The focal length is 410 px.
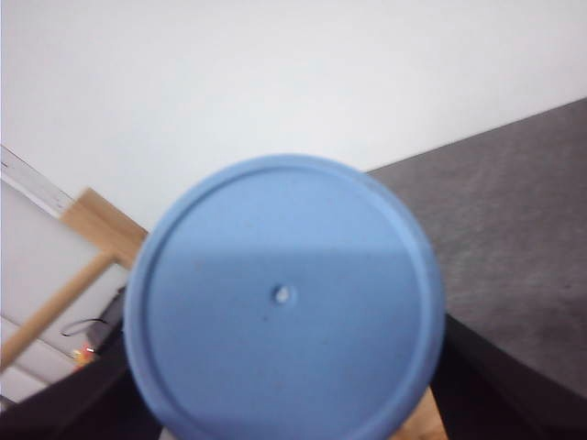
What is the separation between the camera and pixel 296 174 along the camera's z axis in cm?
8.3

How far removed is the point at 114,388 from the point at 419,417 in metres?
0.06

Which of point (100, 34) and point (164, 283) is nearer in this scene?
point (164, 283)

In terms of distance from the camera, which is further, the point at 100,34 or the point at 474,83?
the point at 100,34

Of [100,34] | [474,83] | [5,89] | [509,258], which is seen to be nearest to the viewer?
[509,258]

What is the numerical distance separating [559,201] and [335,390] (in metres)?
0.46

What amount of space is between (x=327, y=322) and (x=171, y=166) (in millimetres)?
998

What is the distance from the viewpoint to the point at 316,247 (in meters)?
0.08

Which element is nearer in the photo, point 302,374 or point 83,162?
point 302,374

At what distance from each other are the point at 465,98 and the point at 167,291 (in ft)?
2.05

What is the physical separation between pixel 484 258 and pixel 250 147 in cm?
55.7

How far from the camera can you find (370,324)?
0.08m

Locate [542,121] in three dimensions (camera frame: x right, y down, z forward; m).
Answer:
(0.320, -0.129, 0.553)

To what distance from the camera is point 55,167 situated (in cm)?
113.3

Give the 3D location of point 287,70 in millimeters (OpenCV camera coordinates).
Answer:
(-23, -250, 698)

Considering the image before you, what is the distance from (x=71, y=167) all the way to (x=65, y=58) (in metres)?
0.36

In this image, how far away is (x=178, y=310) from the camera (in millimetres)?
78

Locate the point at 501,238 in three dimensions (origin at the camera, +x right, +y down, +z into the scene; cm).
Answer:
(22.3, 2.2, 46.6)

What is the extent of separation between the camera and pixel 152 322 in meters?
0.08

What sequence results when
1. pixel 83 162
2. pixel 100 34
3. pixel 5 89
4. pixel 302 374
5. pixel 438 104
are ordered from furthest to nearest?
pixel 83 162
pixel 5 89
pixel 100 34
pixel 438 104
pixel 302 374

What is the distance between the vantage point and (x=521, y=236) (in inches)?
17.60

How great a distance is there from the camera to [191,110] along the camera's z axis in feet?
2.78

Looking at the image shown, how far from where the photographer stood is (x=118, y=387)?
77mm
